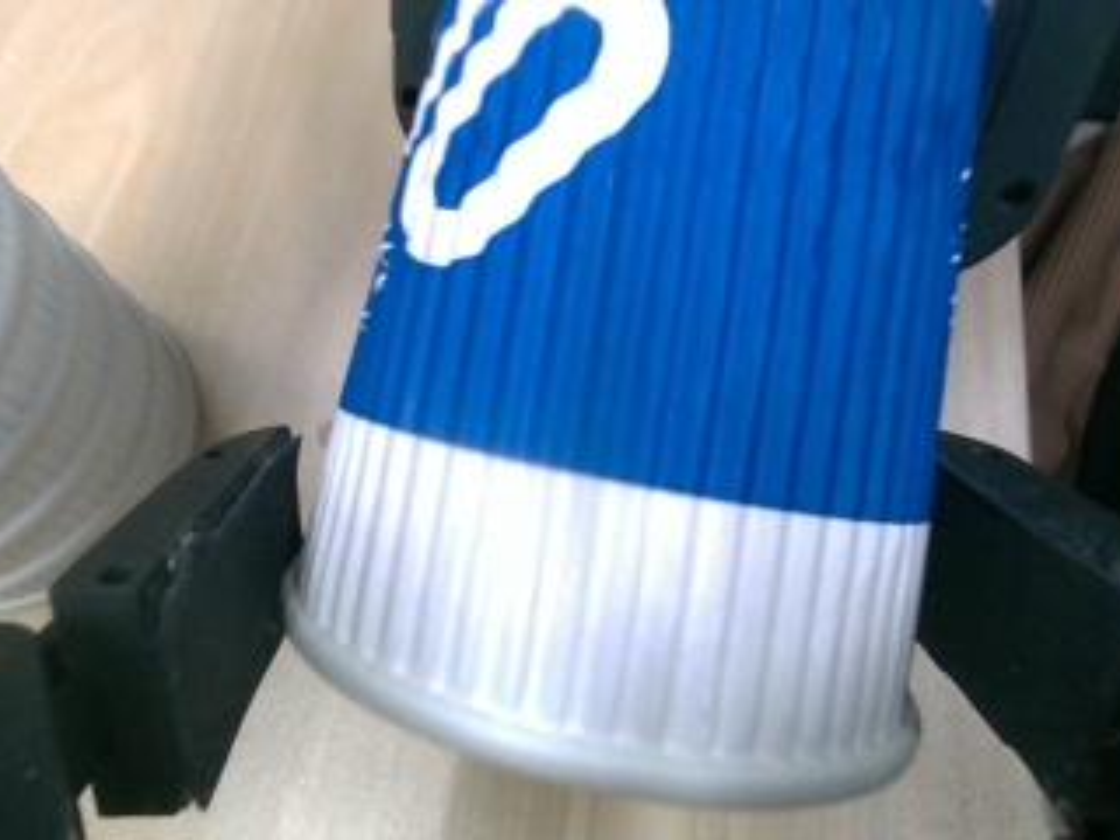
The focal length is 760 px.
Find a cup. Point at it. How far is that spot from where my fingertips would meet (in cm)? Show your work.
Where the fingertips would meet: pixel (579, 470), depth ~ 11.4 cm
Cup: pixel (649, 351), depth ~ 5.6 cm
Forward = object depth - fingertip depth = 5.6 - 11.4 = -5.8 cm
Right of the fingertips ~ 0.0 cm
Down from the fingertips ~ -1.2 cm
Straight-line distance = sqrt(forward**2 + right**2 + down**2) = sqrt((-5.8)**2 + 0.0**2 + (-1.2)**2) = 5.9 cm
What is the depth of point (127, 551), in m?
0.067
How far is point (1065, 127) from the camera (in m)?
0.077
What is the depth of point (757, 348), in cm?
5.6
